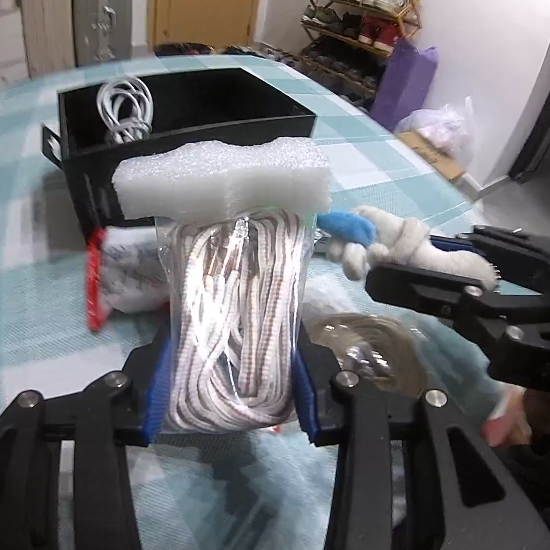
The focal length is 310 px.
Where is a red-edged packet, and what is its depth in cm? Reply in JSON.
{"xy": [95, 280], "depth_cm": 16.1}
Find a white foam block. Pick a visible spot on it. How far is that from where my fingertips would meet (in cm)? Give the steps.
Where the fingertips would meet: pixel (231, 321), depth: about 13.1 cm
White foam block: pixel (224, 181), depth: about 10.4 cm
Forward = object depth - fingertip depth = 10.4 - 13.1 = -2.7 cm
Right of the fingertips: about -0.2 cm
Down from the fingertips: about -5.6 cm
Straight-line distance = sqrt(forward^2 + right^2 + down^2) = sqrt((-2.7)^2 + (-0.2)^2 + (-5.6)^2) = 6.2 cm
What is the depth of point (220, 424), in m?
0.086
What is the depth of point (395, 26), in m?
0.993
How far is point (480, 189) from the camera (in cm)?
105.8
